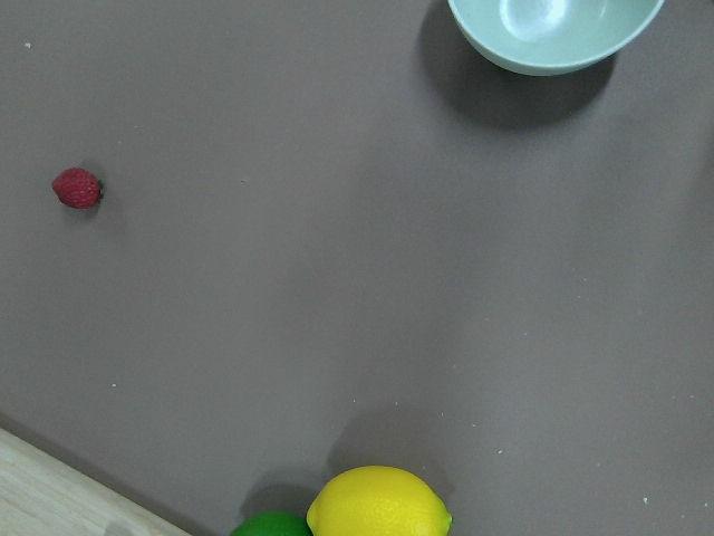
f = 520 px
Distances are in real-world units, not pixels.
**Question:** Compute the norm of the vector from the spot at pixel (532,329) to the spot at pixel (220,222). Tell me briefly.
**Answer:** Close to 24.2 cm.

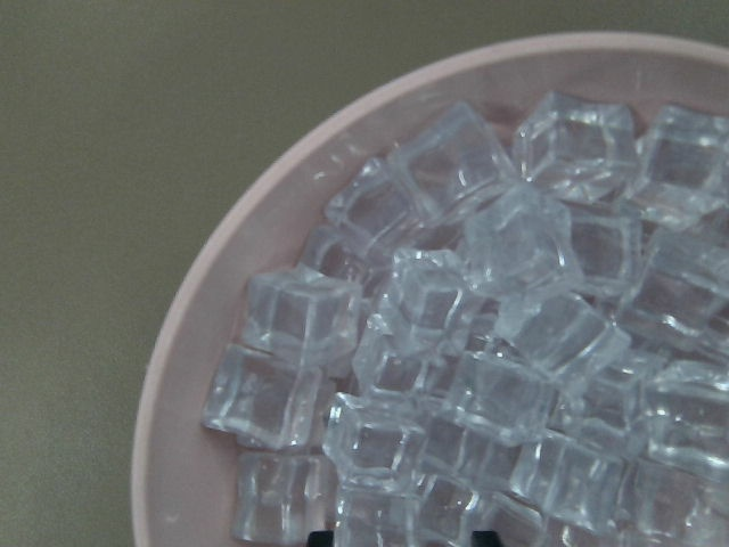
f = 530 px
**Question:** Compute the norm of the vector from the spot at pixel (608,367) to the spot at pixel (658,107). Tell me briefly.
**Answer:** Close to 6.9 cm.

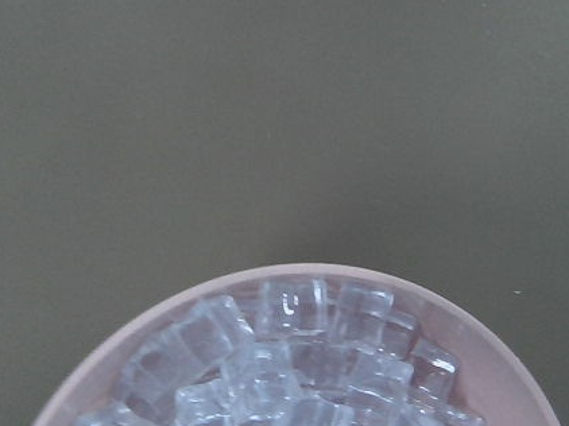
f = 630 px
**Question:** Compute the norm of the vector from the spot at pixel (159,119) to the spot at pixel (161,423). Tell me briefly.
**Answer:** Close to 14.5 cm.

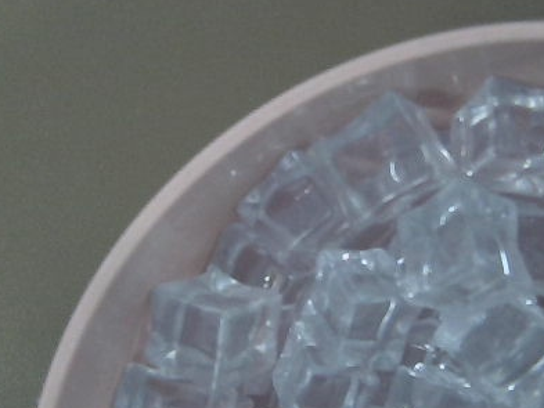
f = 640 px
**Question:** Compute the norm of the vector from the spot at pixel (421,386) to the spot at pixel (67,144). Tell me briefly.
**Answer:** Close to 14.2 cm.

